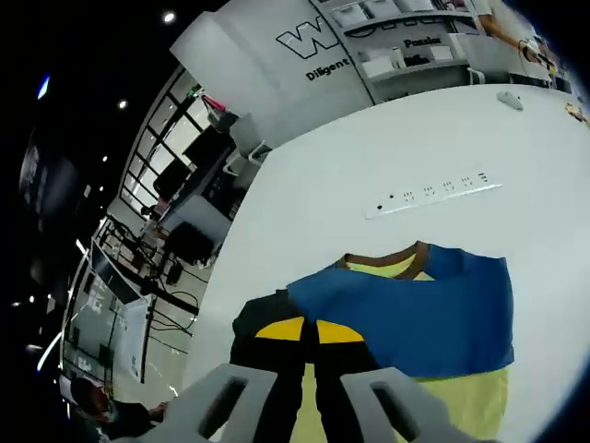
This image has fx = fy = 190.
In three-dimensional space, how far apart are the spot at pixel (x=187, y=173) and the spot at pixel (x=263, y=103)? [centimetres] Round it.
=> 146 cm.
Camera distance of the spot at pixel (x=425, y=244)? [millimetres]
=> 249 mm.
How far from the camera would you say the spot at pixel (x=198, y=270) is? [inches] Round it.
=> 86 in.
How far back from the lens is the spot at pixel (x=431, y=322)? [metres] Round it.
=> 0.18 m.
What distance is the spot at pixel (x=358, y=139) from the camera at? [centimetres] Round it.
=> 55 cm.
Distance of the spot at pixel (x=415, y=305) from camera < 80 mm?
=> No.
